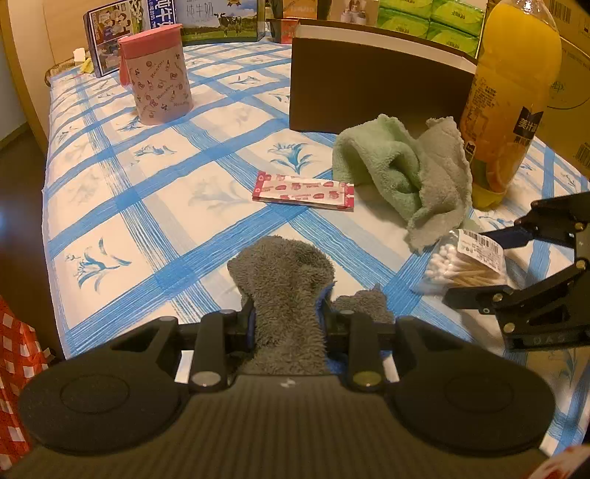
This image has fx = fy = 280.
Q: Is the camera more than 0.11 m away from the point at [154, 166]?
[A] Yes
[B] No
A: A
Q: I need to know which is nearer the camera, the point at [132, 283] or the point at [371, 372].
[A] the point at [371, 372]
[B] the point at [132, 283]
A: A
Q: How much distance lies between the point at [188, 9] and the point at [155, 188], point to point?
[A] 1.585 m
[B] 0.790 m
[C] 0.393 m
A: B
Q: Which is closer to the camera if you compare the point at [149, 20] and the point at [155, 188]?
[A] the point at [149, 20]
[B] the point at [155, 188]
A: B
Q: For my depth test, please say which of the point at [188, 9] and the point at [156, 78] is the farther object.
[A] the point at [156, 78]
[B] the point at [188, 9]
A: B
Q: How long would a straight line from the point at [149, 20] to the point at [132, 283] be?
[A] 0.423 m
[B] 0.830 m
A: B
